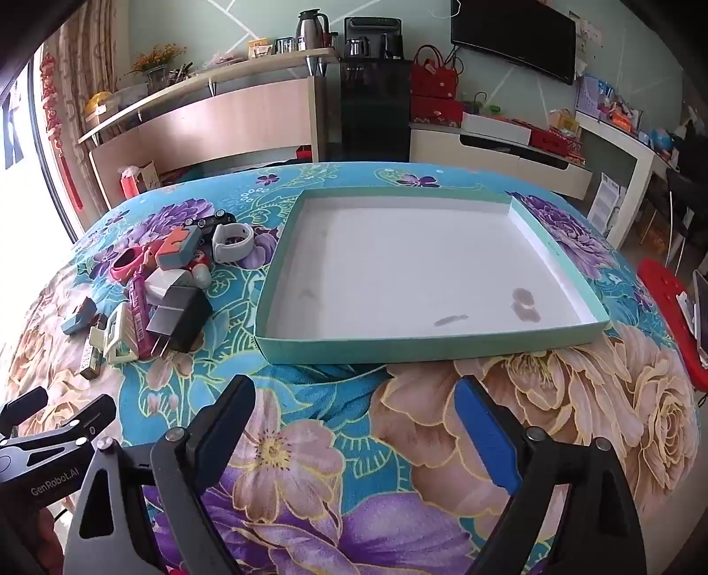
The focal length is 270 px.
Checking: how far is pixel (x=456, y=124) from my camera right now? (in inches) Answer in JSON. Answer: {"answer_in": 46.9}
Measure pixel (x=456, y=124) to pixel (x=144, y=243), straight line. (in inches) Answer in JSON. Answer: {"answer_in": 61.1}
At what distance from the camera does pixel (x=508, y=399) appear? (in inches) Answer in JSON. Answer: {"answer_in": 6.2}
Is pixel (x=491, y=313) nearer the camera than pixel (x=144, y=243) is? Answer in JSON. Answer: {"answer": true}
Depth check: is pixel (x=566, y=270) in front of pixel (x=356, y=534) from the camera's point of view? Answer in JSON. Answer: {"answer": false}
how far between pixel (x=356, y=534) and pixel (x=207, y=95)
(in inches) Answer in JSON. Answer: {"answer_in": 75.9}
